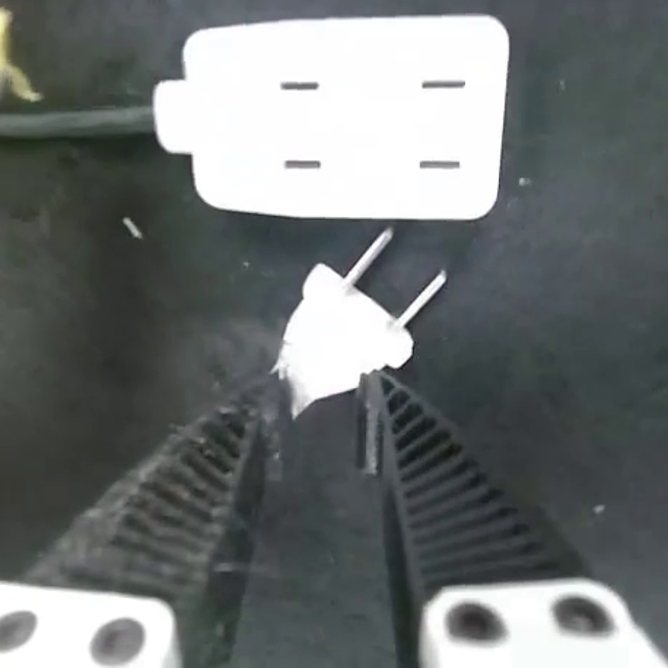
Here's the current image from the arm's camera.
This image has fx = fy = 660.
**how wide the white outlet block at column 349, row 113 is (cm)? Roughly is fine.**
3 centimeters

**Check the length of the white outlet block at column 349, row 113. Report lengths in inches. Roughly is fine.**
2 inches

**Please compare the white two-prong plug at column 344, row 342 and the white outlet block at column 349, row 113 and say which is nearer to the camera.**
The white outlet block

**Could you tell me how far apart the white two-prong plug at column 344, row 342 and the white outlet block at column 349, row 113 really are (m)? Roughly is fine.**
0.05 meters

